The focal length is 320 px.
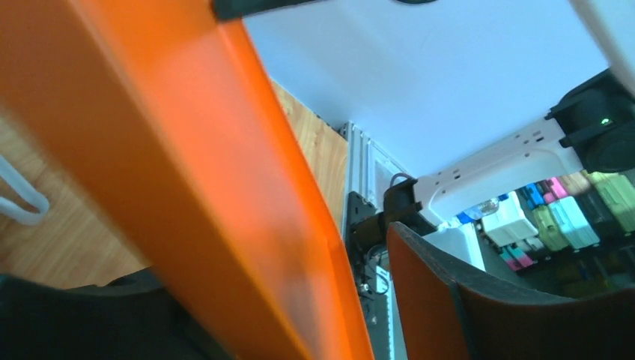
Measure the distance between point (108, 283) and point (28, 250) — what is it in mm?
65

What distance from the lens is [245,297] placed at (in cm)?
6.8

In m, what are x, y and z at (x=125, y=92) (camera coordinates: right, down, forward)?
(-0.029, -0.013, 0.047)

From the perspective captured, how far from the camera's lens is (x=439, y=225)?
46.9cm

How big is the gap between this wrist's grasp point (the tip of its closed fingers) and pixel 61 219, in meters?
0.27

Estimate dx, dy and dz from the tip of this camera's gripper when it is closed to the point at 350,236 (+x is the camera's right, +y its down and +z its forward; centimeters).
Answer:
(4.8, 7.3, 40.8)

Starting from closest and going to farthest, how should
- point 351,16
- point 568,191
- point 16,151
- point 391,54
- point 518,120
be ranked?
point 16,151, point 351,16, point 391,54, point 518,120, point 568,191

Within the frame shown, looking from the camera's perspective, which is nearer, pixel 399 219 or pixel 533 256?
pixel 399 219

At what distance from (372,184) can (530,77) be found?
38.9 centimetres

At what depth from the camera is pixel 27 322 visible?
3.8 cm

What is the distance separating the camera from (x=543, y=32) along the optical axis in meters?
0.59

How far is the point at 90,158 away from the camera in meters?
0.05

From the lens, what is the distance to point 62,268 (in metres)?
0.27

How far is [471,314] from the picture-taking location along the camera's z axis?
0.06 metres

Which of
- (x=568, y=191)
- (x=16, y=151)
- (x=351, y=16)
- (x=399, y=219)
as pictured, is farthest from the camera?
(x=568, y=191)

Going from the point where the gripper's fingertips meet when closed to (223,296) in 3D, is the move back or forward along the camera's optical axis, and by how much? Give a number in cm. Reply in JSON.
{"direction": "back", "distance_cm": 8.2}

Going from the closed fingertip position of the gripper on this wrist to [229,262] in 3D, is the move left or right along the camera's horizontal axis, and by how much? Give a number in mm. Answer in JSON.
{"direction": "left", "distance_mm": 18}

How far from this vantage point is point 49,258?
267 mm

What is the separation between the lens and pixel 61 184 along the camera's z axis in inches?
11.71

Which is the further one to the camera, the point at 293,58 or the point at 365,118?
the point at 365,118

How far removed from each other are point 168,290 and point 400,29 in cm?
65.8

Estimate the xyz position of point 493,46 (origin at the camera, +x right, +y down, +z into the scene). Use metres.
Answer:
(0.329, -0.264, 0.620)

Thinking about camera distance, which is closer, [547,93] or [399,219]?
[399,219]

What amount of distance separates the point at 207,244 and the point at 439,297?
5.7cm

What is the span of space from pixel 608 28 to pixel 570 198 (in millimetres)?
3024

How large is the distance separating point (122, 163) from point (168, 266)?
2.2 cm

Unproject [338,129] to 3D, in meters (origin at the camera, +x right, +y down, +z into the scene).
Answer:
(0.038, -0.131, 0.791)
